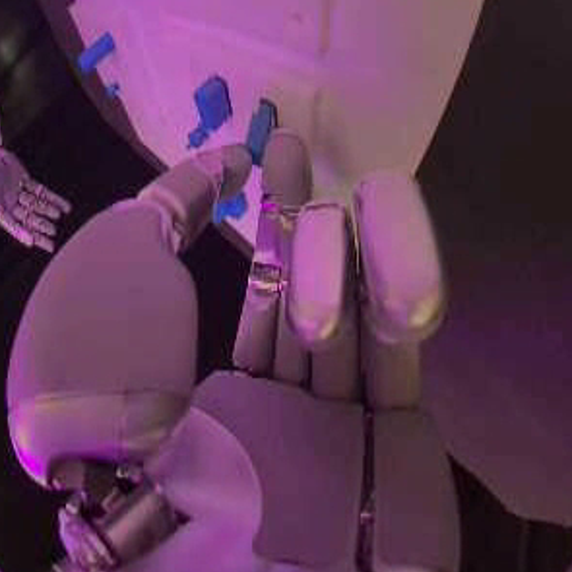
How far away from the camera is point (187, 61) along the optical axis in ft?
0.435

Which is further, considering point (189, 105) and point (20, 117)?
point (20, 117)

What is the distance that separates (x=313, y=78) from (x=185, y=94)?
0.393ft

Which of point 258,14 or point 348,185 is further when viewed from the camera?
point 348,185

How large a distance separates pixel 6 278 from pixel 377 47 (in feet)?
4.093

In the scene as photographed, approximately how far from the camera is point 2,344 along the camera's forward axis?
1.976 feet

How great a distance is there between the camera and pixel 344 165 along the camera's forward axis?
0.416ft

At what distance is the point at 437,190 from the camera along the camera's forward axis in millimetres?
110

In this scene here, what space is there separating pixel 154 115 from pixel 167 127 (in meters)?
0.023

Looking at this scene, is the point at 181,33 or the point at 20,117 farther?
the point at 20,117

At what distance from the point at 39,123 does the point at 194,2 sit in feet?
3.819

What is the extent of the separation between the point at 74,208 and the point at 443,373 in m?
1.057

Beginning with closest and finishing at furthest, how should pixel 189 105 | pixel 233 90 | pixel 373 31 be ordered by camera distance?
pixel 373 31
pixel 233 90
pixel 189 105

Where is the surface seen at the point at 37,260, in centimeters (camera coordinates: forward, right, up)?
(67.3, -90.6, 3.1)

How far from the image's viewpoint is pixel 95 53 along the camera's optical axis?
144mm

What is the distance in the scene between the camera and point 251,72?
0.112 metres

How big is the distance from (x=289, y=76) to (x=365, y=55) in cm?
3.8

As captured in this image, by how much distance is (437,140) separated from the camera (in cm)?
9.3

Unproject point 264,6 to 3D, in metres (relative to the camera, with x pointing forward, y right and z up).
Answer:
(0.080, -0.004, 0.089)

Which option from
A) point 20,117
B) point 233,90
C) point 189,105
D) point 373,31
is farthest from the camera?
point 20,117

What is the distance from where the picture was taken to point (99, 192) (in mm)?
742

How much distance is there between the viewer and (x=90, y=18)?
152 millimetres

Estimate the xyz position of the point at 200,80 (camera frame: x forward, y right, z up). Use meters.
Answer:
(0.140, -0.052, 0.106)
